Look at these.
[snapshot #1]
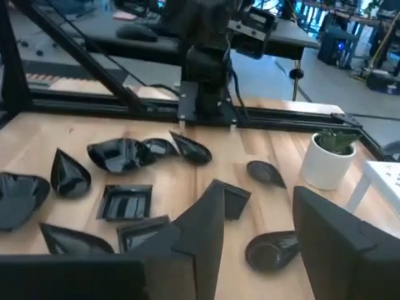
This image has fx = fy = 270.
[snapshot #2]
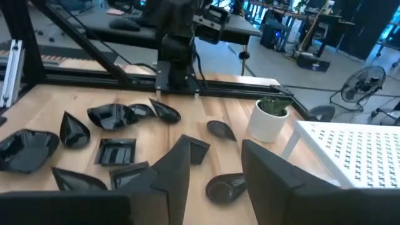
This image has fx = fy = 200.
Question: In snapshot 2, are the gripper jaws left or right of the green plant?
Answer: left

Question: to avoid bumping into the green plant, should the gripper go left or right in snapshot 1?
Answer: left

